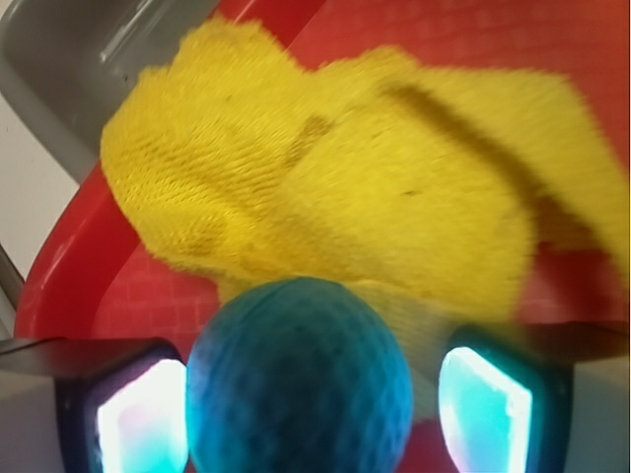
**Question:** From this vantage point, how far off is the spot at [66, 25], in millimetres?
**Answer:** about 170 millimetres

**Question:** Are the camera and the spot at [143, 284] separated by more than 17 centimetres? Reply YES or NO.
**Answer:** NO

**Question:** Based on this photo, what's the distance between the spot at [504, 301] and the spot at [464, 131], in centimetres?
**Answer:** about 3.5 centimetres

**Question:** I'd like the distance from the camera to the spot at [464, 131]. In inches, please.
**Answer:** about 2.6 inches

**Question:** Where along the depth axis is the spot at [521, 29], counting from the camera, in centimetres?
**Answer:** about 8.3 centimetres

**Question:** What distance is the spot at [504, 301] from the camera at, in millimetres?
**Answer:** about 64 millimetres

